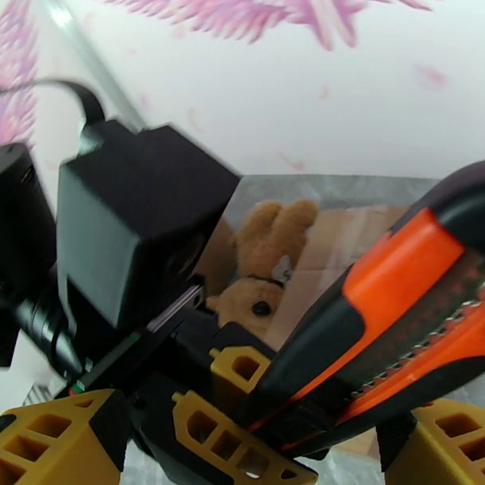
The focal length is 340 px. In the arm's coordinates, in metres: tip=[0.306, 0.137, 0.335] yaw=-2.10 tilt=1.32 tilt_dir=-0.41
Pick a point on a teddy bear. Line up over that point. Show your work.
Teddy bear: at (269, 243)
Going straight down, the gripper lands at: (258, 410)
Gap right in the picture ~ -0.074 m (measured in the arm's xy plane; from this camera angle, the point appears right of the landing spot)
Gap up in the picture ~ 0.308 m
Picture right, in the arm's axes = (cos(yaw), sin(yaw)) = (cos(-2.10), sin(-2.10)) = (-0.505, -0.863)
Picture up, in the arm's axes = (-sin(yaw), cos(yaw)) = (0.863, -0.505)
Move = gap right * picture right + gap up * picture up = -0.074 * (-0.505, -0.863) + 0.308 * (0.863, -0.505) = (0.303, -0.092) m
New position = tip + move = (0.306, 0.137) + (0.303, -0.092) = (0.609, 0.045) m
Distance to move = sqrt(0.303**2 + (-0.092)**2) = 0.317 m
Lined up to begin with (within 0.02 m)? 0.317 >= 0.02, so no
